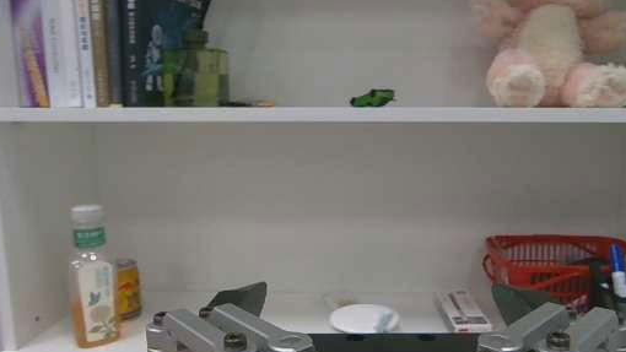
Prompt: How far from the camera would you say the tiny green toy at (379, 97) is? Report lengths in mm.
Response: 751mm

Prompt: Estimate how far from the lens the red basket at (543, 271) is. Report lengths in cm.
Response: 71cm

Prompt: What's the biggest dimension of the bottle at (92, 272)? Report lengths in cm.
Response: 21cm

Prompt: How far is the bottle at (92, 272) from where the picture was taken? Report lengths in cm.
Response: 69cm

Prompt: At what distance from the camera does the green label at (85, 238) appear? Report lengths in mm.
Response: 692mm

